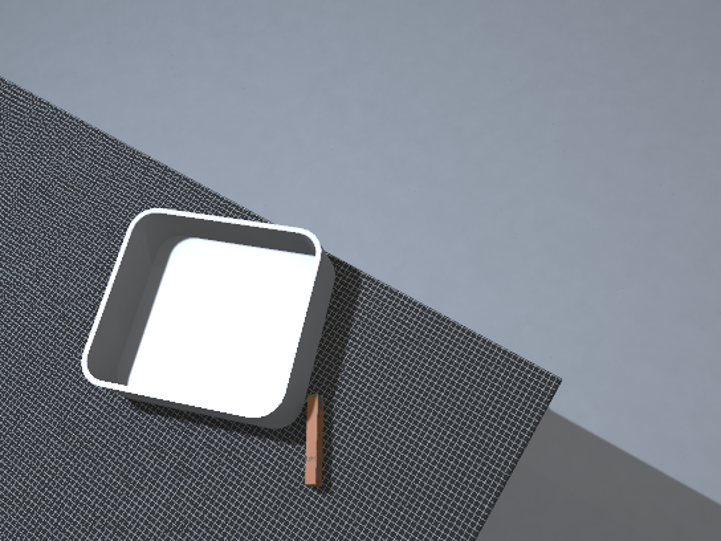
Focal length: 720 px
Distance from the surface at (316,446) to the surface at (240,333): 9.7 inches
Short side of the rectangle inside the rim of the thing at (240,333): 11.6 inches
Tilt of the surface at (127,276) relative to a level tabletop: 90°
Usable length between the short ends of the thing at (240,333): 13.0 inches
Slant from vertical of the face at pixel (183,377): 90°
